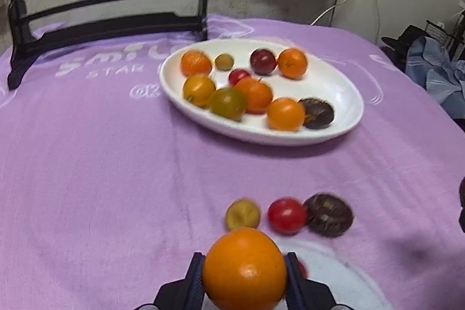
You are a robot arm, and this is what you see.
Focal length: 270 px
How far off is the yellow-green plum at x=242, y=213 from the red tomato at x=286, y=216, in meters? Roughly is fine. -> 0.03
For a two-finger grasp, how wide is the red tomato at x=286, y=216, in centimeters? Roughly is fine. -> 3
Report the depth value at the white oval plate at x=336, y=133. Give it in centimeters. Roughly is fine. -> 25
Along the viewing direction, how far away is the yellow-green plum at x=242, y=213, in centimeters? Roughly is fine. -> 19
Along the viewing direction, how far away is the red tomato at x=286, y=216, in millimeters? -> 199
